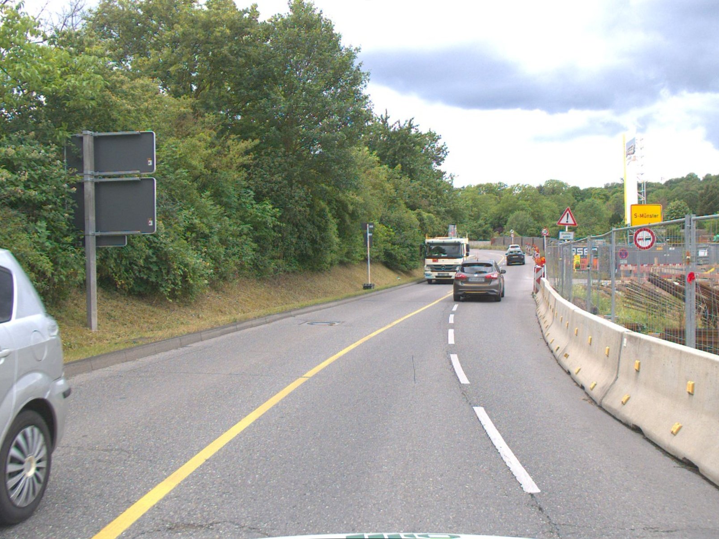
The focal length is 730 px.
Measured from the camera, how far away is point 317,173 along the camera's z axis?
28.7 meters

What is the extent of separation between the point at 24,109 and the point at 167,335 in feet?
17.6

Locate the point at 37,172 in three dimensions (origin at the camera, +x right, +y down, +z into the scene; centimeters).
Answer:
(-566, -163, 1279)

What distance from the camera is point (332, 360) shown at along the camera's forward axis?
11178mm

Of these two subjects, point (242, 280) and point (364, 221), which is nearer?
point (242, 280)

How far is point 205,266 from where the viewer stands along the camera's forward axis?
18.3 m

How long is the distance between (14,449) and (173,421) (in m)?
2.92

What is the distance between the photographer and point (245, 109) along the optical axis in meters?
30.9

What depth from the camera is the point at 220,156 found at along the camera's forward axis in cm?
2501

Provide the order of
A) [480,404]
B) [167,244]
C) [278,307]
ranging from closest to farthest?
[480,404]
[167,244]
[278,307]

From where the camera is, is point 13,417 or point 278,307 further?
point 278,307

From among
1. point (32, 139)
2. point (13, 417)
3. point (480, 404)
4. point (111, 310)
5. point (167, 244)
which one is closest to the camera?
point (13, 417)

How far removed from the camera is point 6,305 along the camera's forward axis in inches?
179

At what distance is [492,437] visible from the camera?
6519mm

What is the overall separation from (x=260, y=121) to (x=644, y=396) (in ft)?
72.8

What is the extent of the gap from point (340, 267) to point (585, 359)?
1064 inches

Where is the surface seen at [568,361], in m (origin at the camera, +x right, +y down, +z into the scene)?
(3.07, 1.29, 10.65)

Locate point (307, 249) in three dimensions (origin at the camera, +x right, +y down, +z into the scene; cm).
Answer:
(-208, -74, 2901)

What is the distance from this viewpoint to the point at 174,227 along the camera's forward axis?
736 inches

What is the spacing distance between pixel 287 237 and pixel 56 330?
21.6 m

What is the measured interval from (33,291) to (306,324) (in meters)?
13.0

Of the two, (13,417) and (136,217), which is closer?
(13,417)

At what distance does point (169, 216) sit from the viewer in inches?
706
